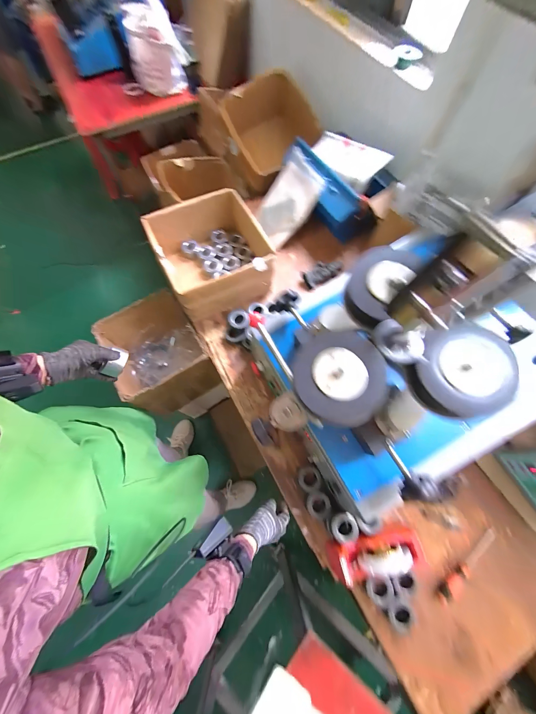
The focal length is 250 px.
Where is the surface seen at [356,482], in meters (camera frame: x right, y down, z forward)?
(0.189, 0.267, 0.542)

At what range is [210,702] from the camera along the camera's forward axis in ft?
2.639

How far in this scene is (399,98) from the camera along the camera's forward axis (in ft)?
2.652

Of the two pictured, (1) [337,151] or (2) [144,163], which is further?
(2) [144,163]

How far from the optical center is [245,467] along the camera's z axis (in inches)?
50.33

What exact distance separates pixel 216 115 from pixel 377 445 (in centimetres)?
142.6

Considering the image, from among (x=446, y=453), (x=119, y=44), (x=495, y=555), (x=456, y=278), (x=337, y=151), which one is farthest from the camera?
(x=119, y=44)

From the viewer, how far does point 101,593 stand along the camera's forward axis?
0.376 m

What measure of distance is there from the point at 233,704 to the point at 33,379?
3.840 feet

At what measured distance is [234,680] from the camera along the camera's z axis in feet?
2.871

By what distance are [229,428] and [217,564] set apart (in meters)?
0.948

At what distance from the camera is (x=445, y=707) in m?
0.533

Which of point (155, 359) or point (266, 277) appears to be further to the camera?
point (155, 359)

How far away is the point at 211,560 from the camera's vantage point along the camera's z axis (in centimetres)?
42.8

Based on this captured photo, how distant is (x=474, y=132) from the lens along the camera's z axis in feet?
2.181

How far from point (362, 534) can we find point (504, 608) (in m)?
0.343

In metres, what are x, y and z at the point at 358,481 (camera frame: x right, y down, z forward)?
(0.193, 0.265, 0.540)

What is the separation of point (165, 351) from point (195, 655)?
92.7 cm

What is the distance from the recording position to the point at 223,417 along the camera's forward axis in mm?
1361

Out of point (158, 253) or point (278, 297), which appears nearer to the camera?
point (278, 297)

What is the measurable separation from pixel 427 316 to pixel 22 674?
17.39 inches

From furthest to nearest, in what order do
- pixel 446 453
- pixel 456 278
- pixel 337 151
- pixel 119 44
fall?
pixel 119 44
pixel 337 151
pixel 446 453
pixel 456 278

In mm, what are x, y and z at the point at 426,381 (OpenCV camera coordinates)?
(220, 33, 352)
